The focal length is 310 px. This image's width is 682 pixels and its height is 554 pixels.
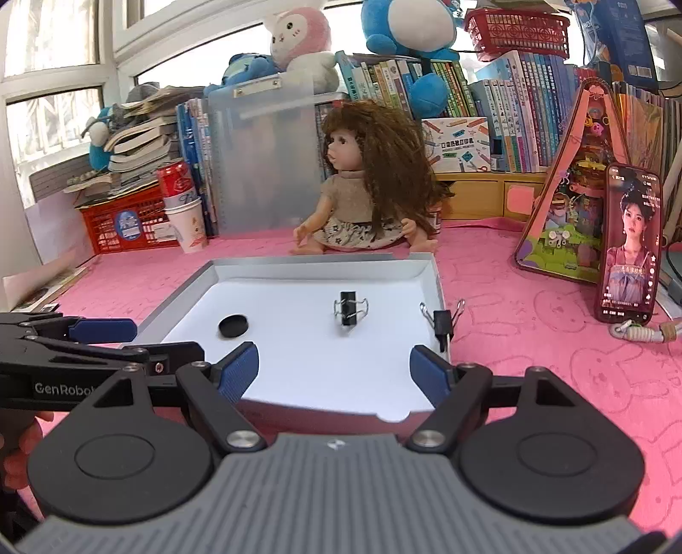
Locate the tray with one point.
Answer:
(432,277)

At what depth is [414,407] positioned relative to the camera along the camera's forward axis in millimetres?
214

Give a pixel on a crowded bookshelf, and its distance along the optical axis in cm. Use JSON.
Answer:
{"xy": [502, 123], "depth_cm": 45.7}

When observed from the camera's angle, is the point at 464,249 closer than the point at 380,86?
Yes

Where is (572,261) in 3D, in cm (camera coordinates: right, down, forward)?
(29.4, -1.2, 31.7)

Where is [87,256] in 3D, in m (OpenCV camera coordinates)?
(-0.700, -0.040, 0.691)

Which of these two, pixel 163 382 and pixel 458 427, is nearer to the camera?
pixel 458 427

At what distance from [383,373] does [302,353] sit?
80 millimetres

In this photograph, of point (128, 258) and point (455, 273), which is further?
point (128, 258)

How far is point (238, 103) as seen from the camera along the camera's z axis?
1.771 ft

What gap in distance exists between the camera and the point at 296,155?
554mm

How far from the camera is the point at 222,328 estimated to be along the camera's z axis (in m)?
0.324

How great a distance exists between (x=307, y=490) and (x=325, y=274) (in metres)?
0.360

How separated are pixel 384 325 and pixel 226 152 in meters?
0.479

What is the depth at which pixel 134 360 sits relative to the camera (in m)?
0.130

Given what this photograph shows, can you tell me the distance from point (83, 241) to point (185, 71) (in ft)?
1.845

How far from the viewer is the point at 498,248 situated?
1.426 feet

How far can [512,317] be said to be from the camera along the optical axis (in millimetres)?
291

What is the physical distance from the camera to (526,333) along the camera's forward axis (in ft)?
0.870

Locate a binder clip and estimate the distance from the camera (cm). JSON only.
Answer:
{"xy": [443, 321], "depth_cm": 24.8}
